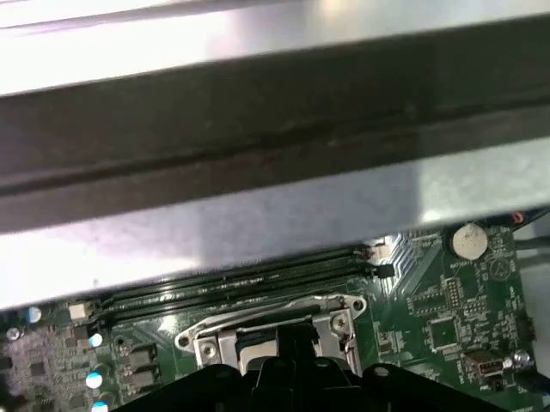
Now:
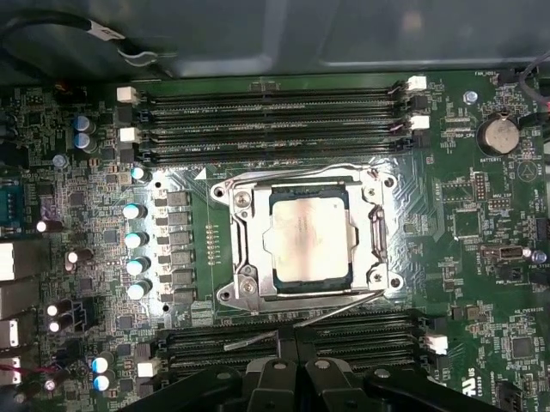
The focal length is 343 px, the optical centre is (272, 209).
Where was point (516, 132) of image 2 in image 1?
[483, 235]
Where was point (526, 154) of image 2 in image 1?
[497, 251]
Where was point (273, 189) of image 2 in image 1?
[238, 334]
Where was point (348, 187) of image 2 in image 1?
[315, 321]
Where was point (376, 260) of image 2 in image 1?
hidden
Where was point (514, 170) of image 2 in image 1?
[487, 270]
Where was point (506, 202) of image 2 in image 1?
[482, 304]
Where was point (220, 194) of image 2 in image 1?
[185, 343]
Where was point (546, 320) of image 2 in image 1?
out of view
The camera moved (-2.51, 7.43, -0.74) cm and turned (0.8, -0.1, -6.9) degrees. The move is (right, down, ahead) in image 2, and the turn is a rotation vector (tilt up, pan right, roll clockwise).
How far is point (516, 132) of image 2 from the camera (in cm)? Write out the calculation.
Same point in image 1: (483, 235)
Lens distortion: small
Corrected for the turn = (483, 235) rotated by (-0.8, 0.1, 6.9) degrees = (479, 265)
Shift in y = 265 - 132 = 133 px
Pixels from centre = 265 - 209 = 56 px
Depth = (focal length · move down - pixels from centre · move ahead) / shift = (343 · 7.43 - 56 · (-0.74)) / 133 = (2548.49 - (-41.44)) / 133 = 2589.93 / 133 = 19.5 cm
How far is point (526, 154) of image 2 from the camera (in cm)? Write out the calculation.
Same point in image 1: (497, 251)
Lens distortion: small
Corrected for the turn = (497, 251) rotated by (-0.8, 0.1, 6.9) degrees = (491, 283)
Shift in y = 283 - 154 = 129 px
Pixels from centre = 283 - 209 = 74 px
Depth = (focal length · move down - pixels from centre · move ahead) / shift = (343 · 7.43 - 74 · (-0.74)) / 129 = (2548.49 - (-54.76)) / 129 = 2603.25 / 129 = 20.2 cm
